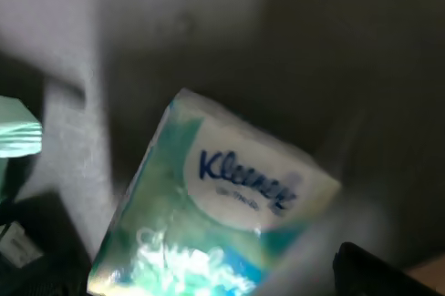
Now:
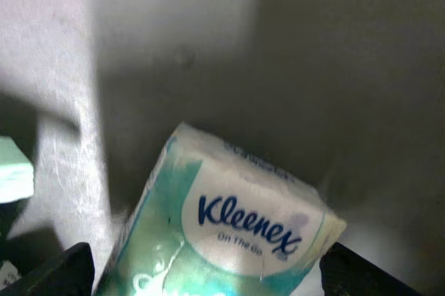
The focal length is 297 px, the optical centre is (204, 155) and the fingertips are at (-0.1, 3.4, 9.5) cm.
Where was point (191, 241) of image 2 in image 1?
[191, 196]
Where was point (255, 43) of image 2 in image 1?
[257, 13]
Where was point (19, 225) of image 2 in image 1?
[26, 189]
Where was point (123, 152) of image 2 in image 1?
[127, 117]
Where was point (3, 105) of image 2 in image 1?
[10, 69]
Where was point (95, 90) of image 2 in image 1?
[100, 56]
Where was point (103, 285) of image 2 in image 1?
[108, 242]
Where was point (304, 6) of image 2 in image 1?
out of view
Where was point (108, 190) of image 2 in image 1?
[112, 155]
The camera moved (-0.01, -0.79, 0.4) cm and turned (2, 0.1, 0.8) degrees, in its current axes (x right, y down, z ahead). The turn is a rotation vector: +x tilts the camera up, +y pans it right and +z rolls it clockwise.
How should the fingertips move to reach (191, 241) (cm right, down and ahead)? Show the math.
Same point in image 1: (191, 196)
Lens distortion: small
Corrected for the turn = (191, 196) rotated by (-2, -0.1, -0.8) degrees = (191, 207)
Parallax in y = 207 - 241 = -34 px
Pixels from centre = 207 - 155 = 52 px
Depth = (focal length * move down - pixels from centre * move ahead) / parallax = (297 * (-0.79) - 52 * 0.4) / (-34) = (-234.63 - 20.8) / (-34) = -255.43 / (-34) = 7.5 cm
Right of the camera = (x - centre x) * depth / focal length = (191 - 204) * 7.5 / 297 = -0.3 cm
Down from the camera = (y - centre y) * depth / focal length = (241 - 155) * 7.5 / 297 = 2.2 cm
From the fingertips = (right, down, depth) - fingertips = (-0.3, 2.2, 7.5) - (-0.1, 3.4, 9.5) = (-0.2, -1.2, -2.0) cm
Between the fingers? no
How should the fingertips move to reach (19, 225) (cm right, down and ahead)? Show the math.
Same point in image 1: (26, 189)
Lens distortion: small
Corrected for the turn = (26, 189) rotated by (-2, -0.1, -0.8) degrees = (25, 202)
Parallax in y = 202 - 225 = -23 px
Pixels from centre = 202 - 155 = 47 px
Depth = (focal length * move down - pixels from centre * move ahead) / parallax = (297 * (-0.79) - 47 * 0.4) / (-23) = (-234.63 - 18.8) / (-23) = -253.43 / (-23) = 11.0 cm
Right of the camera = (x - centre x) * depth / focal length = (19 - 204) * 11.0 / 297 = -6.9 cm
Down from the camera = (y - centre y) * depth / focal length = (225 - 155) * 11.0 / 297 = 2.6 cm
From the fingertips = (right, down, depth) - fingertips = (-6.9, 2.6, 11.0) - (-0.1, 3.4, 9.5) = (-6.8, -0.8, 1.5) cm
Between the fingers? no
